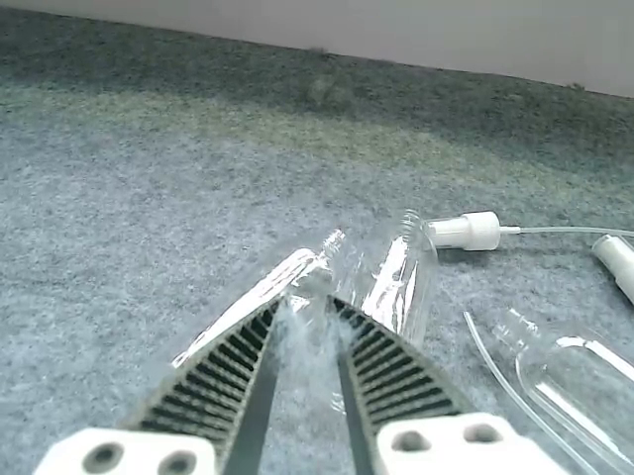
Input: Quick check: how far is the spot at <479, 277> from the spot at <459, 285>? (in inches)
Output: 0.6 in
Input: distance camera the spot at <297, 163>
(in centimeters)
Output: 31.6 cm
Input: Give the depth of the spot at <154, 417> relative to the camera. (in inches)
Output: 3.3 in
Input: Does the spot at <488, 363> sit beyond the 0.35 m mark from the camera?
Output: Nope
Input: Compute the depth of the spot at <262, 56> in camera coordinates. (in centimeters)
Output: 41.8 cm
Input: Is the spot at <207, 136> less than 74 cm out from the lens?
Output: Yep
